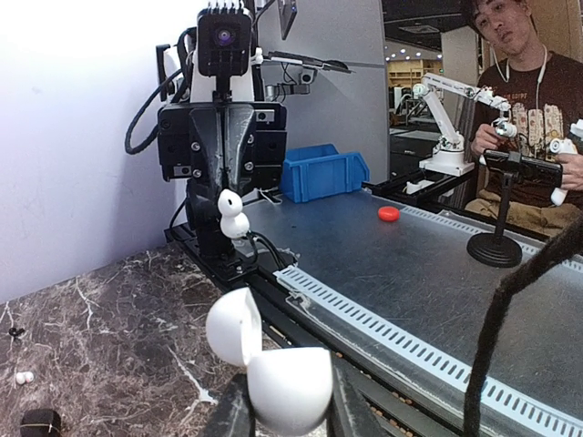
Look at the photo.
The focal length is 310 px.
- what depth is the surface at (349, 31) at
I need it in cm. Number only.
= 113.2
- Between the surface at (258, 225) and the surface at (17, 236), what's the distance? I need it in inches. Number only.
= 21.7
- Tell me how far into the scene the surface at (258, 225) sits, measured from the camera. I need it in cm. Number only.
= 69.8
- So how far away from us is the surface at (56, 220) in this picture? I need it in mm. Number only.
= 556
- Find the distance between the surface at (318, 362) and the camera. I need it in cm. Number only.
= 7.5
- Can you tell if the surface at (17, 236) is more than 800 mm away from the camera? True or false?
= False.
